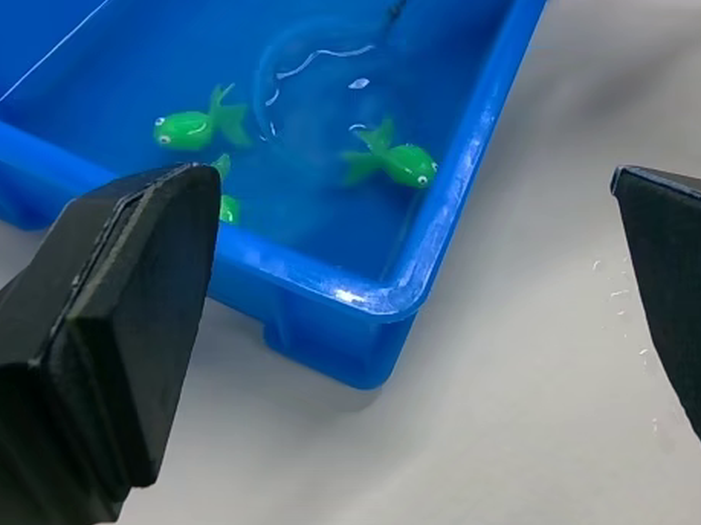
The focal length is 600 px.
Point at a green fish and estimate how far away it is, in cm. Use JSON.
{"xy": [184, 132], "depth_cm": 22.5}
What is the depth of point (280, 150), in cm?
23.5
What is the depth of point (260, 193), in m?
0.226
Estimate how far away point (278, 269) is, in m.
0.152
